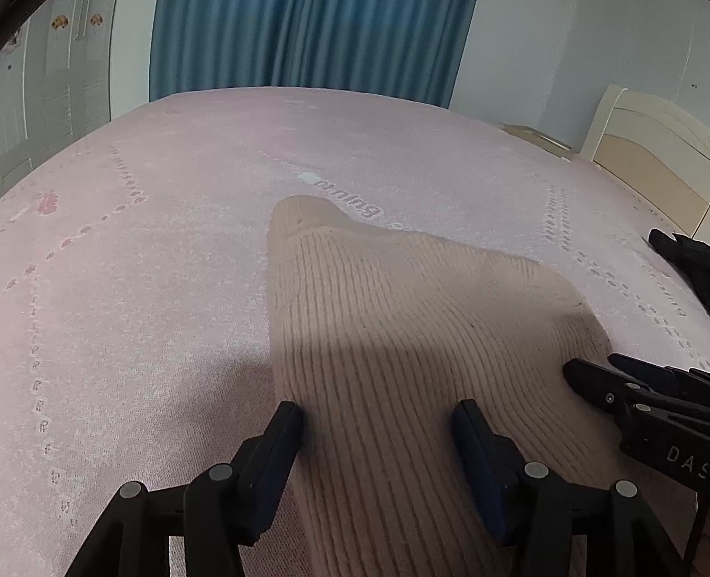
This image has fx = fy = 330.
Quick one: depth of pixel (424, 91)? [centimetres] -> approximately 173.5 centimetres
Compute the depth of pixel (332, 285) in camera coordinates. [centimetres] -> approximately 15.8 centimetres
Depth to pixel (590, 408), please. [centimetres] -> approximately 12.2 centimetres
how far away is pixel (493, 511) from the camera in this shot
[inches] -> approximately 2.4 inches
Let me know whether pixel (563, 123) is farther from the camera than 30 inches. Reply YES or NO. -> YES
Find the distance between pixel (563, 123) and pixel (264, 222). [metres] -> approximately 2.321 metres
